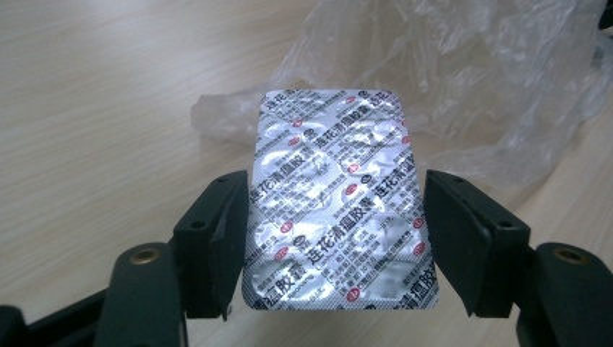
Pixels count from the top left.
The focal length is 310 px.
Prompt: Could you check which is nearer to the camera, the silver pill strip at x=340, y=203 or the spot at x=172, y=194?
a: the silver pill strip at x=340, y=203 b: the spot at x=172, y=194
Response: a

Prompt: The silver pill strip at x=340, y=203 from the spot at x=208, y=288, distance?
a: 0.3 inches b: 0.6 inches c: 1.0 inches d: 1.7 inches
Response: d

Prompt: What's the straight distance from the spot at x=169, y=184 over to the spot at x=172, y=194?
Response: 0.3 inches

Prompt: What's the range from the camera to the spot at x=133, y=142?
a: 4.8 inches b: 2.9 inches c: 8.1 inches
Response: c

